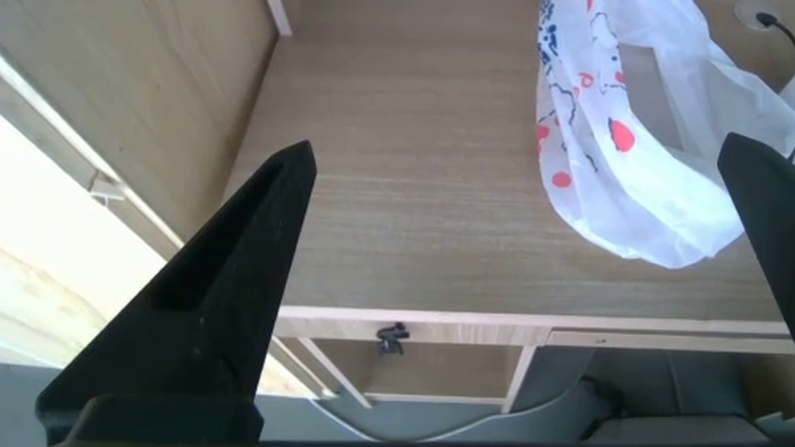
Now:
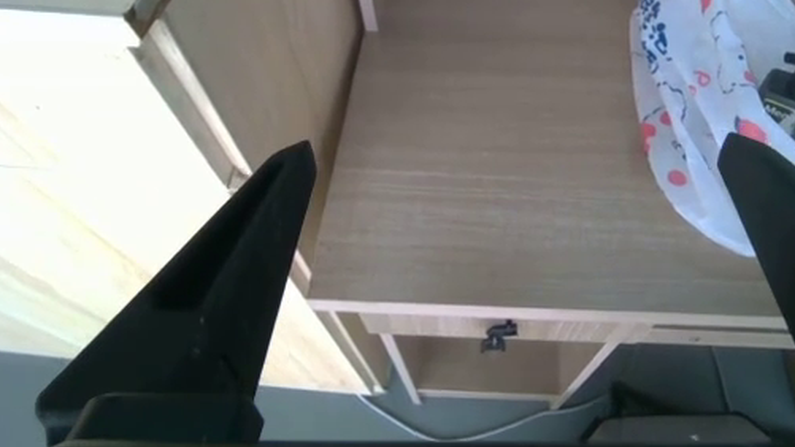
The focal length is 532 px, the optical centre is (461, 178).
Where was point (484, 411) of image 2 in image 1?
[435, 414]
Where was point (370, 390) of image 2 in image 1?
[318, 394]
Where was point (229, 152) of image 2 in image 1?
[88, 157]
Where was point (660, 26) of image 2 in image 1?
[552, 27]
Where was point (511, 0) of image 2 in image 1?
[430, 4]
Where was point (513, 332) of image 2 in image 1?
[404, 334]
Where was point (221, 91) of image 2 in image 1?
[66, 95]
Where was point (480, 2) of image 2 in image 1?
[398, 6]
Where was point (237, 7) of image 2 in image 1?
[87, 12]
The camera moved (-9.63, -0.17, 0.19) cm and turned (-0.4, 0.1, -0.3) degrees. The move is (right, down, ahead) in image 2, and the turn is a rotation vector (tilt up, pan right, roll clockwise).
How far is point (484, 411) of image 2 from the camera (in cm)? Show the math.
Match in image 1: (435, 414)
Lens distortion: small
Without the rotation = (435, 414) rotated by (0.4, -0.1, 0.3) degrees = (433, 409)
Parallax in x = 433 − 484 = -51 px
Pixels from centre = 433 − 461 = -28 px
Depth = (focal length × move right − pixels from centre × move ahead) ÷ parallax = (532 × (-9.63) − (-28) × 0.19) ÷ (-51) = (-5123.16 − (-5.32)) ÷ (-51) = -5117.84 ÷ (-51) = 100.3 cm
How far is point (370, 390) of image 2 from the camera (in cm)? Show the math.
Match in image 1: (318, 394)
Lens distortion: small
Without the rotation = (318, 394) rotated by (0.4, -0.1, 0.3) degrees = (316, 389)
Parallax in x = 316 − 370 = -54 px
Pixels from centre = 316 − 461 = -145 px
Depth = (focal length × move right − pixels from centre × move ahead) ÷ parallax = (532 × (-9.63) − (-145) × 0.19) ÷ (-54) = (-5123.16 − (-27.55)) ÷ (-54) = -5095.61 ÷ (-54) = 94.4 cm
